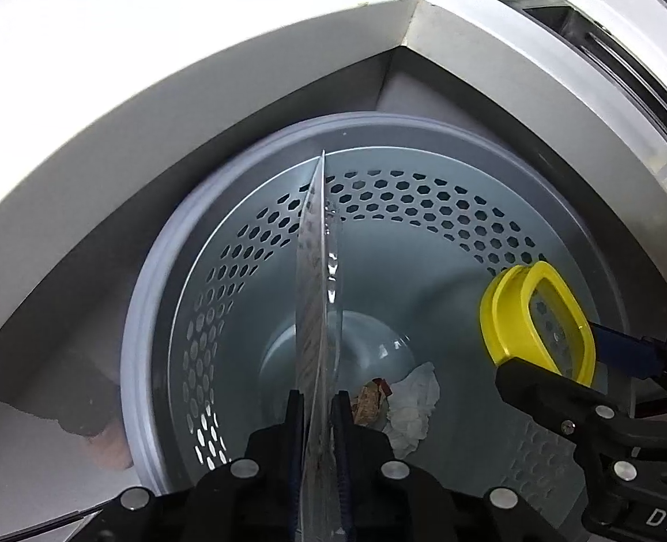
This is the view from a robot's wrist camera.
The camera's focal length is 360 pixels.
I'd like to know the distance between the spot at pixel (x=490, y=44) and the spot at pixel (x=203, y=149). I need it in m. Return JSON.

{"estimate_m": 0.149}

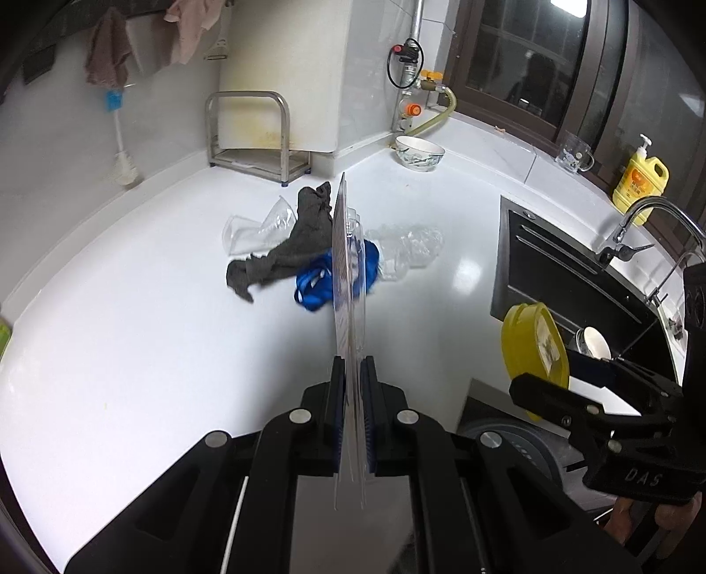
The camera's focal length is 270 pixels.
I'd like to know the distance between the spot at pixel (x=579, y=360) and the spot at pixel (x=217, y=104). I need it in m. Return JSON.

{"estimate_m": 0.649}

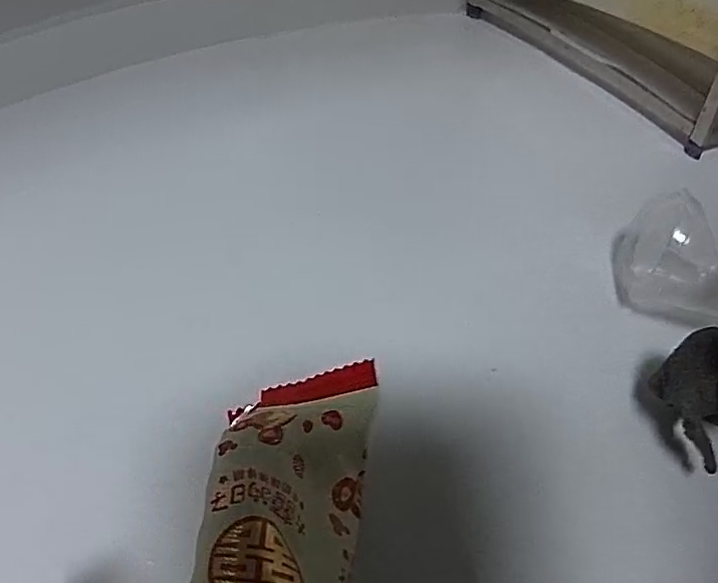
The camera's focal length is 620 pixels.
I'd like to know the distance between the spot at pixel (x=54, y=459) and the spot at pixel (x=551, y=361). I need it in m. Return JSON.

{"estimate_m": 0.167}

